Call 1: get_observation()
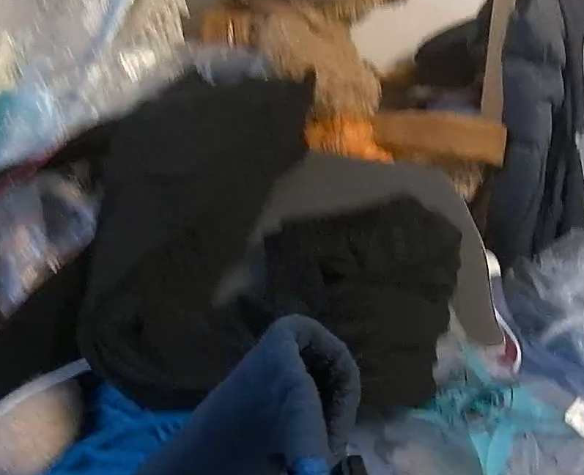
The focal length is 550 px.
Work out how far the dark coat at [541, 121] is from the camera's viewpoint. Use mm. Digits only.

523

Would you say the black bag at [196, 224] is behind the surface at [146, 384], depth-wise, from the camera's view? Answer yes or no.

Yes

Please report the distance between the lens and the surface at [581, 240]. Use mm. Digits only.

476

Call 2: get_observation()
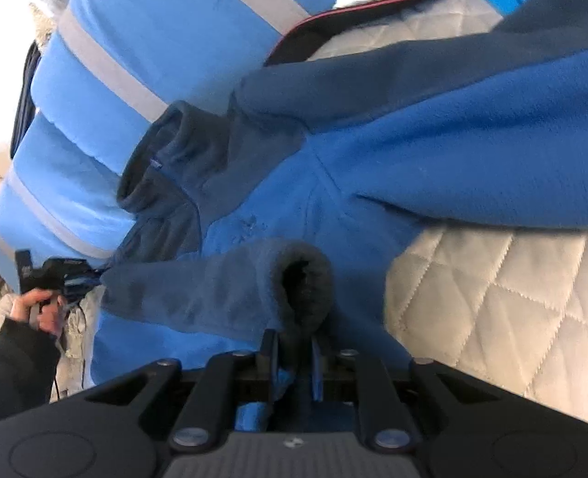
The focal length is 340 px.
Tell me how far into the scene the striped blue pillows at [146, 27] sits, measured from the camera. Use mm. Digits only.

347

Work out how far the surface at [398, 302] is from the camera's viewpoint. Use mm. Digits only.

208

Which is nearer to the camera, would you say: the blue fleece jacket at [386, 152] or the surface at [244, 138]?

blue fleece jacket at [386, 152]

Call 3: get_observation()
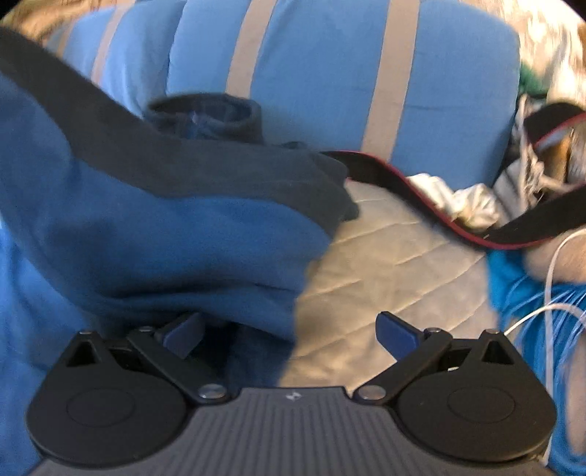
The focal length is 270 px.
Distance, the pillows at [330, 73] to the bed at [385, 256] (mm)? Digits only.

249

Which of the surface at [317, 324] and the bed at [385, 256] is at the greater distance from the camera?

bed at [385, 256]

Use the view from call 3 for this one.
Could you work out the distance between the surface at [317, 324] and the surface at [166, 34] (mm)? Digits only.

590

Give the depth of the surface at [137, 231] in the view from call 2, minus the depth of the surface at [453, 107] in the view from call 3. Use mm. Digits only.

272

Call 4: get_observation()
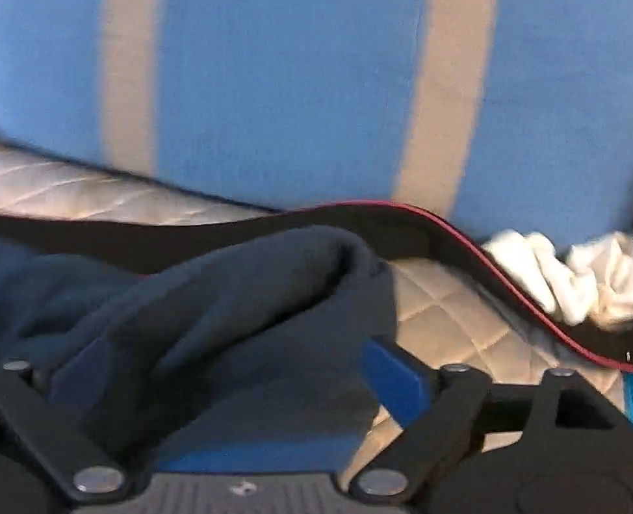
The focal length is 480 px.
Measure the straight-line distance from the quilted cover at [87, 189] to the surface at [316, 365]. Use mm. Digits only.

261

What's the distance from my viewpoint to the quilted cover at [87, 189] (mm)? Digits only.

367

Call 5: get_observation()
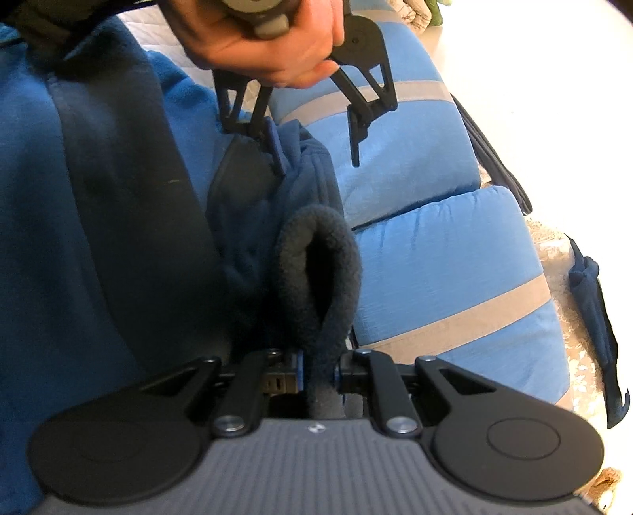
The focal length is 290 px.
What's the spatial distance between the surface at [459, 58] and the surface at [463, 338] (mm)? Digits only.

846

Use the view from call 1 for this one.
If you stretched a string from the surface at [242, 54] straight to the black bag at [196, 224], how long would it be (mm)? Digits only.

219

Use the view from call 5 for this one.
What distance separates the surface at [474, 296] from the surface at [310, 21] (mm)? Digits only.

333

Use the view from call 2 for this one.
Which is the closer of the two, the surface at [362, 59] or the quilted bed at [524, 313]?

quilted bed at [524, 313]

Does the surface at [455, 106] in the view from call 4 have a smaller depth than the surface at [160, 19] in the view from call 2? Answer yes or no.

Yes

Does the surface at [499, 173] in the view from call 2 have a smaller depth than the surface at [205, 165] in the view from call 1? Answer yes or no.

Yes

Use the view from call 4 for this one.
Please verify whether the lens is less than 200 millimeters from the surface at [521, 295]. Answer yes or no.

No

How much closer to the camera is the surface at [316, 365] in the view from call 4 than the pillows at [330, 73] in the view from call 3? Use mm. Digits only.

87

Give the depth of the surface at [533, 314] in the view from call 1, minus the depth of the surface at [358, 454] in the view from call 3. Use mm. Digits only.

389

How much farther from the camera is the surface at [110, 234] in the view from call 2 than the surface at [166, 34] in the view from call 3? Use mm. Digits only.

251

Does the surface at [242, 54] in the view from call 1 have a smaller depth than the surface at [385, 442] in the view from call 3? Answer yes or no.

No

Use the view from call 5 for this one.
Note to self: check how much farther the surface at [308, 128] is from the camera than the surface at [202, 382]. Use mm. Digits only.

307

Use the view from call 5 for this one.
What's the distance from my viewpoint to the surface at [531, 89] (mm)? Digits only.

568

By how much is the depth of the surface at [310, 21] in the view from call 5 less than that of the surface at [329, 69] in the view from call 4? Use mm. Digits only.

172

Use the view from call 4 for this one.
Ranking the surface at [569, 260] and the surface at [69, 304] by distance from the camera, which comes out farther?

surface at [569, 260]

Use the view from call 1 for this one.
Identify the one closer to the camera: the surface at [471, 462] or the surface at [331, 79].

surface at [471, 462]

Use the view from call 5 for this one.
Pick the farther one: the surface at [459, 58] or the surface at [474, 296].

surface at [459, 58]

